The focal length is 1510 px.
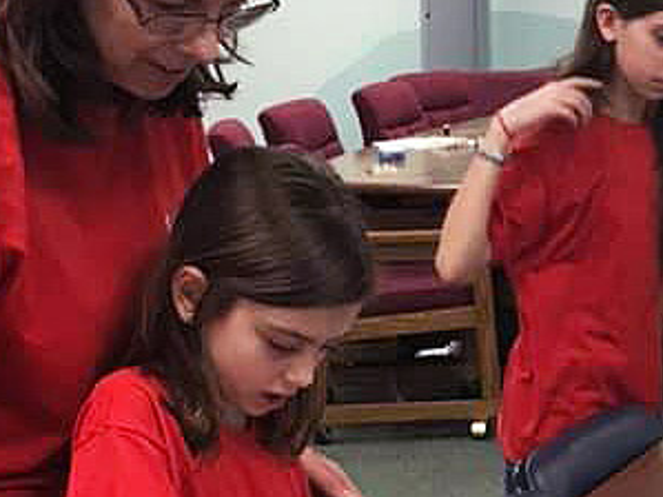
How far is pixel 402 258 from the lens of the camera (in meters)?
4.60

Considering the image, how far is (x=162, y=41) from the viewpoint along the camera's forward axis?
3.79 ft

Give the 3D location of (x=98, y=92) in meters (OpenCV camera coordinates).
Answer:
(-0.19, -0.12, 1.23)

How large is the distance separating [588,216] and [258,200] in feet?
3.85

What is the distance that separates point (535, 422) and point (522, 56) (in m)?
6.47

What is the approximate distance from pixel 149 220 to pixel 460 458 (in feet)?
10.3

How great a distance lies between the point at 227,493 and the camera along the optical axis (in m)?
1.30

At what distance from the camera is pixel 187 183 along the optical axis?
1.41 metres

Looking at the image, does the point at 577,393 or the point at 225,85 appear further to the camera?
the point at 577,393

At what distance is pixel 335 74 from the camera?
7.14 metres

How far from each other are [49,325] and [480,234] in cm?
123

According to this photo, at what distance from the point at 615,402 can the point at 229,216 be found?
4.04 ft

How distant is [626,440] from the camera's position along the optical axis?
2148mm

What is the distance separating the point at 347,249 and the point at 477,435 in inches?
131

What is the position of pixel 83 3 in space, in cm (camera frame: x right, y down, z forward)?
(-19, -18, 115)

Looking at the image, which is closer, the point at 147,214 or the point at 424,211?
the point at 147,214

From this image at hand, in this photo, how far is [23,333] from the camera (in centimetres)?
121

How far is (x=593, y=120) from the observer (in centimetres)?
241

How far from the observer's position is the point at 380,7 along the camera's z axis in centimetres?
745

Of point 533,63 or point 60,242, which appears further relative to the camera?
point 533,63

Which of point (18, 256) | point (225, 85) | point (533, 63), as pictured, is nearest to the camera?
point (18, 256)

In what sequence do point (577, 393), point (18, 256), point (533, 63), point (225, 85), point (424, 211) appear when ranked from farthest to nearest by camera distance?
1. point (533, 63)
2. point (424, 211)
3. point (577, 393)
4. point (225, 85)
5. point (18, 256)

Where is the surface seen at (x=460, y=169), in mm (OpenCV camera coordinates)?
(419, -256, 4910)
